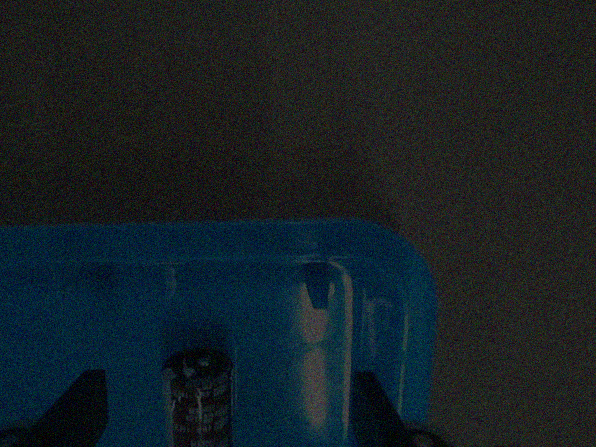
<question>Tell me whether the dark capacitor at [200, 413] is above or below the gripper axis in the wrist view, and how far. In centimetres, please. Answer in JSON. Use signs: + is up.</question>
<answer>{"up_cm": -0.9}</answer>
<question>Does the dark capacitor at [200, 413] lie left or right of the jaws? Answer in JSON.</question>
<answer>{"result": "left"}</answer>
